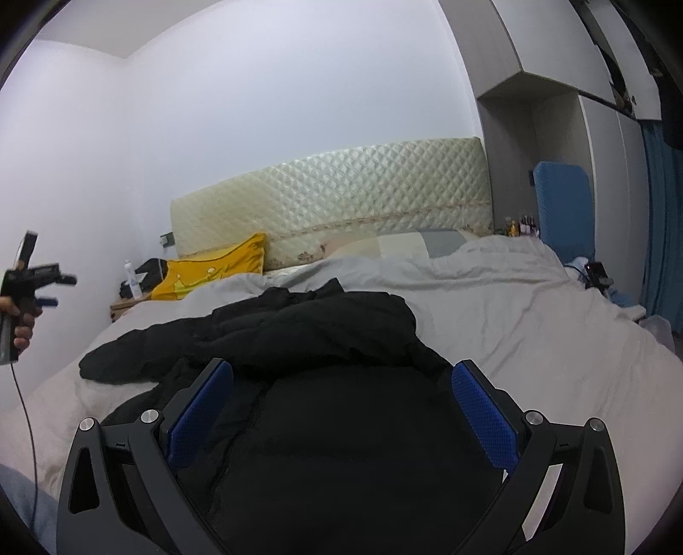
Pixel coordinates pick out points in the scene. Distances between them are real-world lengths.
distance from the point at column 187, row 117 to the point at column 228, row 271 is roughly 39 inches
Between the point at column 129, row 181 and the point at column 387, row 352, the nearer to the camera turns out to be the point at column 387, row 352.
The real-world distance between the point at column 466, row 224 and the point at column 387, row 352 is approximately 39 inches.
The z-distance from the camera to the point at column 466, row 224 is 45 inches.
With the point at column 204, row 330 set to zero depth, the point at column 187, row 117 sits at 24 inches.
